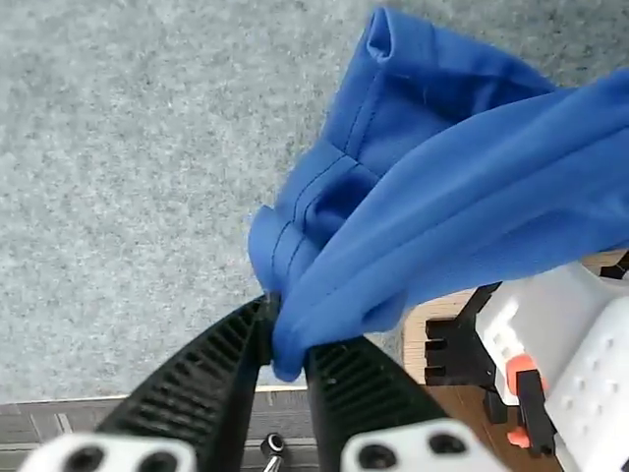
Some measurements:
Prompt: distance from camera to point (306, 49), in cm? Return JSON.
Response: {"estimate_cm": 18.6}

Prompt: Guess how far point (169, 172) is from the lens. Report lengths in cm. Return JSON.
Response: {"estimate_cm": 21.3}

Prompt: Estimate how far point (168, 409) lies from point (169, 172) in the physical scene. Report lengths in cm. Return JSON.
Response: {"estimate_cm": 14.6}

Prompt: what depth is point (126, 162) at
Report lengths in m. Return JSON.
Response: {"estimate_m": 0.213}

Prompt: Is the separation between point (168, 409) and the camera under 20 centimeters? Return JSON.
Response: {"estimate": true}

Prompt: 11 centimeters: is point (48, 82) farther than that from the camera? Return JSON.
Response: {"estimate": true}

